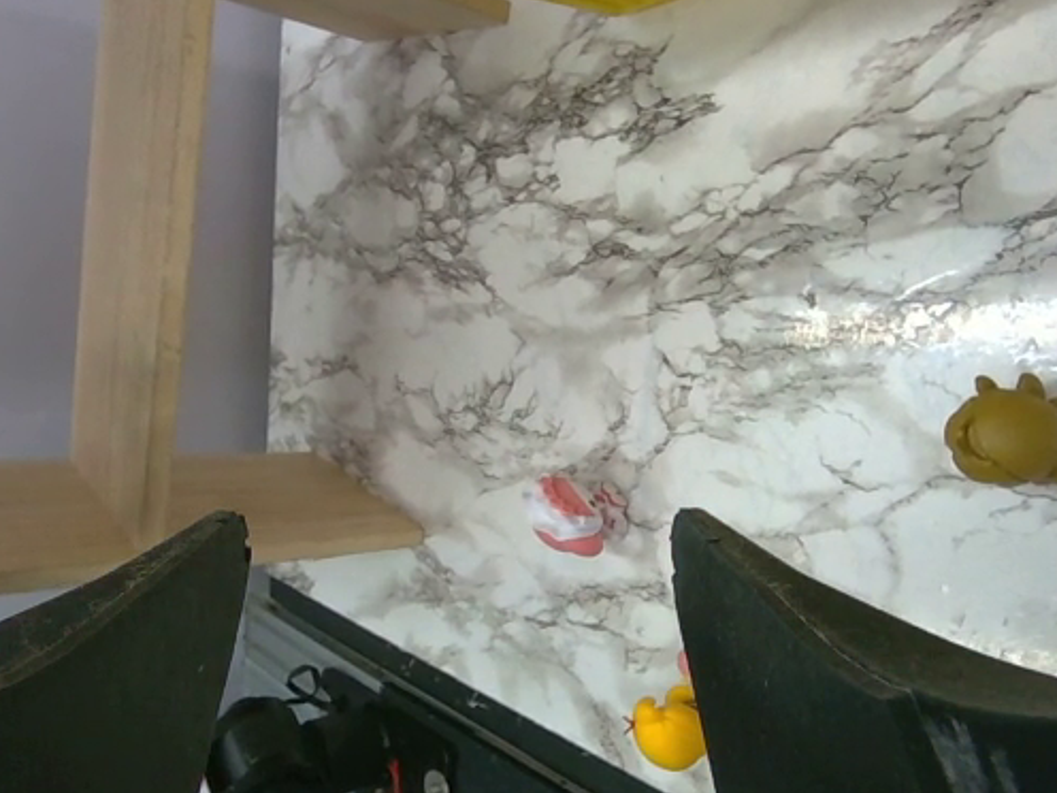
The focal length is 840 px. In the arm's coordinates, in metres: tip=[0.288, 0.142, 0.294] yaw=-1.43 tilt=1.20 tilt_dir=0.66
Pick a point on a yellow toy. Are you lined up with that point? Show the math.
Yellow toy: pixel (663, 730)
Where the gripper would land if it went straight down: (1039, 493)
Offset right in the image ~ -0.151 m
Offset up in the image ~ -0.114 m
Image right, in the arm's axes = (cos(yaw), sin(yaw)) = (cos(-1.43), sin(-1.43)) = (0.140, -0.990)
Image up, in the arm's axes = (-sin(yaw), cos(yaw)) = (0.990, 0.140)
Move = offset right * image right + offset up * image up = -0.151 * (0.140, -0.990) + (-0.114) * (0.990, 0.140) = (-0.134, 0.134) m
New position = tip + move = (0.288, 0.142) + (-0.134, 0.134) = (0.154, 0.276) m
Distance to move = sqrt((-0.134)**2 + 0.134**2) = 0.190 m
Lined up (within 0.02 m)? 0.190 >= 0.02, so no
